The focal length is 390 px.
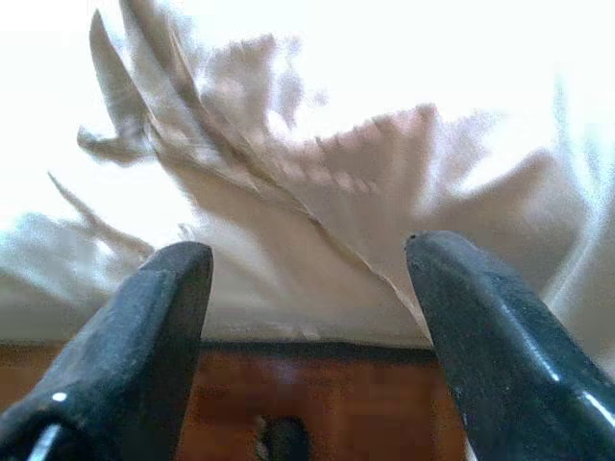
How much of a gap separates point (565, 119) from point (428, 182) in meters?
0.06

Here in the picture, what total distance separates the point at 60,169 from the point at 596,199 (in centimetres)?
34.5

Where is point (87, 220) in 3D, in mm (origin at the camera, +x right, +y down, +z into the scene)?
(-171, -5, 300)

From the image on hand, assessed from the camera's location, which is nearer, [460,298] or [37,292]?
[460,298]

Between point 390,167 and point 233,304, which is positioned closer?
point 390,167

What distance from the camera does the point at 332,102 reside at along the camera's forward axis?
0.19 meters

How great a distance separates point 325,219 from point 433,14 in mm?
126

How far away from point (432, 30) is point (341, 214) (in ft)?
0.35

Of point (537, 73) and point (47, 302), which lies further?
point (47, 302)

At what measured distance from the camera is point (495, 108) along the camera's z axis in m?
0.16

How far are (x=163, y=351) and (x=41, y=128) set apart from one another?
326 mm

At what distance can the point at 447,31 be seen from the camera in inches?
6.94

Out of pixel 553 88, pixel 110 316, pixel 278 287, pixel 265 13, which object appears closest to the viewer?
pixel 110 316

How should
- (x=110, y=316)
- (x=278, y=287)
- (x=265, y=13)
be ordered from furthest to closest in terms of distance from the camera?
(x=278, y=287) > (x=265, y=13) > (x=110, y=316)

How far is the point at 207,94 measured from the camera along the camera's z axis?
229 millimetres

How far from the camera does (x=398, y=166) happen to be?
7.18 inches

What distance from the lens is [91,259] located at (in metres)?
0.31

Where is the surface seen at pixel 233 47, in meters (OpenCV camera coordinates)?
(-0.039, -0.097, 0.207)

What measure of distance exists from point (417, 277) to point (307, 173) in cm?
13.3

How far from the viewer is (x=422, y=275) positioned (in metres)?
0.09

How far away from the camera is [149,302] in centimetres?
6.6

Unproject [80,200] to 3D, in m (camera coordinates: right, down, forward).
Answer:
(-0.176, -0.020, 0.298)

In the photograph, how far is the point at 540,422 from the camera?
5.6cm
